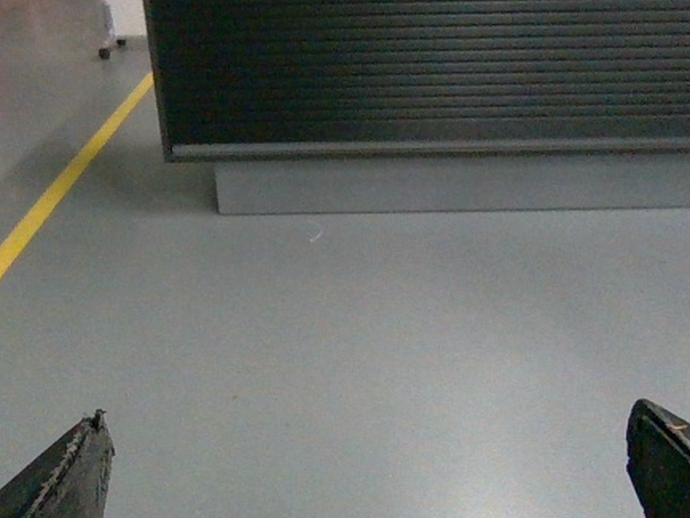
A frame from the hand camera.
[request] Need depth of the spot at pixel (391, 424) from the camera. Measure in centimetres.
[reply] 91.5 centimetres
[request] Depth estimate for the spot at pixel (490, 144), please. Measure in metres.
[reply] 1.358 metres
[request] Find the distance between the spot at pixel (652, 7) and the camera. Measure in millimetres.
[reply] 1248 millimetres
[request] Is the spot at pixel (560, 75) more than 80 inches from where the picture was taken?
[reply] no
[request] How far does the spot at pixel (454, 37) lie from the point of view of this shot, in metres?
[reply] 1.257 metres
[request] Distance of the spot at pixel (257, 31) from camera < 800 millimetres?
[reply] no
